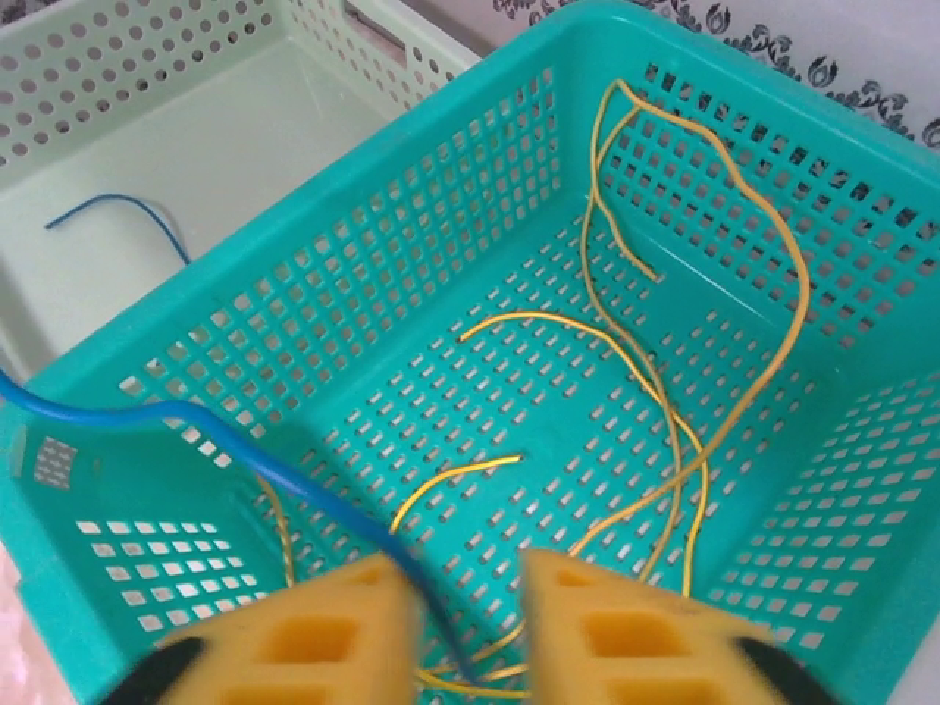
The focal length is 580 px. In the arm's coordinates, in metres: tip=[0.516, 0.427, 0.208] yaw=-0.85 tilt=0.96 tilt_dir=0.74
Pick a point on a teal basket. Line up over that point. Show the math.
Teal basket: at (312, 329)
Going straight down, the gripper lands at: (483, 640)
Gap right in the image ≈ -0.078 m
Gap up in the image ≈ 0.131 m
Image right, in the arm's axes = (cos(yaw), sin(yaw)) = (cos(-0.85), sin(-0.85)) = (0.660, -0.751)
Image up, in the arm's axes = (-sin(yaw), cos(yaw)) = (0.751, 0.660)
Move = gap right · image right + gap up · image up = -0.078 · (0.660, -0.751) + 0.131 · (0.751, 0.660) = (0.047, 0.145) m
Goal = tip + move = (0.516, 0.427) + (0.047, 0.145) = (0.563, 0.572) m
Length of the move = √(0.047² + 0.145²) = 0.152 m
Lined up already (within 0.02 m)? 0.152 ≥ 0.02, so no
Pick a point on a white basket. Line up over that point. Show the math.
White basket: at (200, 109)
Going straight down, the gripper lands at: (483, 640)
Gap right in the image ≈ -0.199 m
Gap up in the image ≈ 0.348 m
Image right, in the arm's axes = (cos(yaw), sin(yaw)) = (cos(-0.85), sin(-0.85)) = (0.660, -0.751)
Image up, in the arm's axes = (-sin(yaw), cos(yaw)) = (0.751, 0.660)
Move = gap right · image right + gap up · image up = -0.199 · (0.660, -0.751) + 0.348 · (0.751, 0.660) = (0.130, 0.379) m
Goal = tip + move = (0.516, 0.427) + (0.130, 0.379) = (0.646, 0.806) m
Length of the move = √(0.130² + 0.379²) = 0.401 m
Lined up already (within 0.02 m)? 0.401 ≥ 0.02, so no
